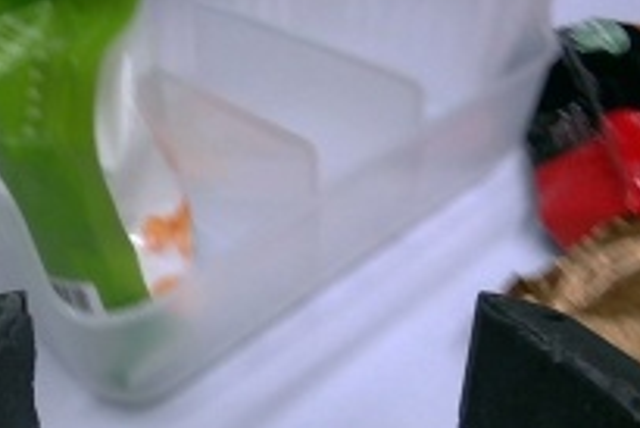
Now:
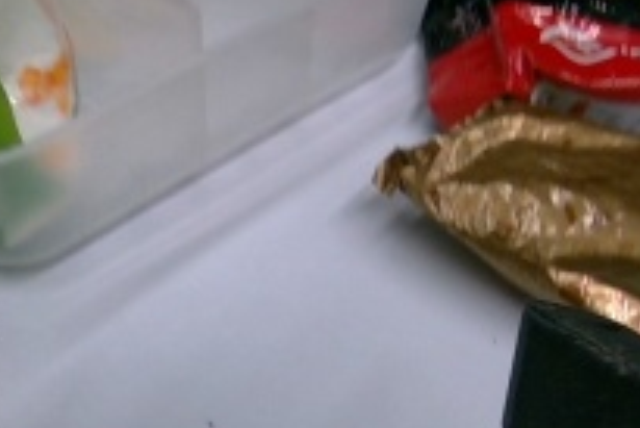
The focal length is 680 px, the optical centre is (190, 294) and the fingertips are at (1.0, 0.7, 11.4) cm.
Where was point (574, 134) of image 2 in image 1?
out of view
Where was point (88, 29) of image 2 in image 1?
[196, 155]
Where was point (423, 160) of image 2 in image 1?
[544, 289]
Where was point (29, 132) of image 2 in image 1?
[153, 278]
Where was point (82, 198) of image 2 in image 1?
[200, 333]
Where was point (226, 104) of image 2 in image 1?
[337, 232]
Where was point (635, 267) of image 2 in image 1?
out of view
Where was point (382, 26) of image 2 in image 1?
[486, 142]
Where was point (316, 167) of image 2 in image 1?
[428, 284]
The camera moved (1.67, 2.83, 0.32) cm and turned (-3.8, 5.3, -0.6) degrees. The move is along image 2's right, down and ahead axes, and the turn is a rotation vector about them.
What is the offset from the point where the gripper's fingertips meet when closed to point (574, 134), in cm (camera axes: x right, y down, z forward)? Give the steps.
In image 1: out of view, so can't triangulate
Depth by eye ≈ 21.4 cm
Right of the camera = (x - centre x) × depth / focal length = (574 - 190) × 21.4 / 680 = 12.1 cm
Down from the camera = (y - centre y) × depth / focal length = (134 - 294) × 21.4 / 680 = -5.0 cm
Offset = (right, down, depth) - fingertips = (12.1, -5.0, 21.4) - (1.0, 0.7, 11.4) = (11.1, -5.7, 10.0) cm
If I closed now, would that point be between the fingertips? no
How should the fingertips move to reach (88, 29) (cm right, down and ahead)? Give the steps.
In image 1: (196, 155)
Lens distortion: small
With the camera's turn undone = (196, 155) rotated by (3.8, -5.3, 0.6) degrees = (134, 106)
Disparity in y = 106 - 29 = 77 px
Pixels from centre = 106 - 294 = -188 px
Depth = (focal length × move down - pixels from centre × move ahead) / disparity = (680 × 2.83 - (-188) × 0.32) / 77 = (1924.4 - (-60.16)) / 77 = 1984.56 / 77 = 25.8 cm
Right of the camera = (x - centre x) × depth / focal length = (88 - 190) × 25.8 / 680 = -3.9 cm
Down from the camera = (y - centre y) × depth / focal length = (29 - 294) × 25.8 / 680 = -10.1 cm
Offset = (right, down, depth) - fingertips = (-3.9, -10.1, 25.8) - (1.0, 0.7, 11.4) = (-4.9, -10.8, 14.4) cm
If I closed now, would that point be between the fingertips? no
